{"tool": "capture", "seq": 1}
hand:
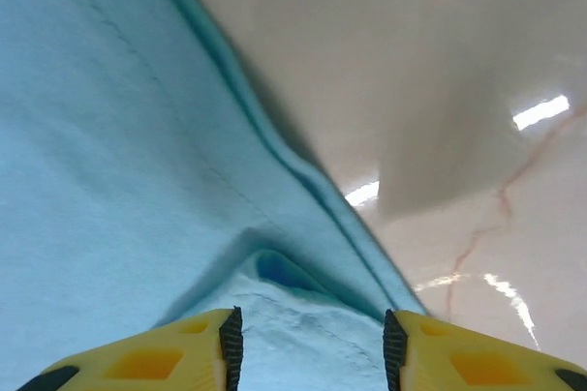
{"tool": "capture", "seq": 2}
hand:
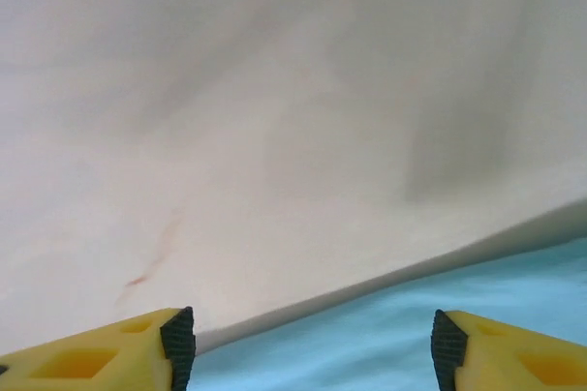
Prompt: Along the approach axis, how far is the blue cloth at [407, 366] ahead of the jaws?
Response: 1.1 inches

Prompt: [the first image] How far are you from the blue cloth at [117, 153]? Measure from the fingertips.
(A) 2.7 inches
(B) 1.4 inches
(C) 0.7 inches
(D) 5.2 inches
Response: (A) 2.7 inches

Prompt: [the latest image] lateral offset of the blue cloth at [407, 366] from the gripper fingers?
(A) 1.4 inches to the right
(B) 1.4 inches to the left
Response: (A) 1.4 inches to the right

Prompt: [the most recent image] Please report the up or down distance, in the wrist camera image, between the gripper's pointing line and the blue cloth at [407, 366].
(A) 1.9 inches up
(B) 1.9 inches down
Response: (B) 1.9 inches down

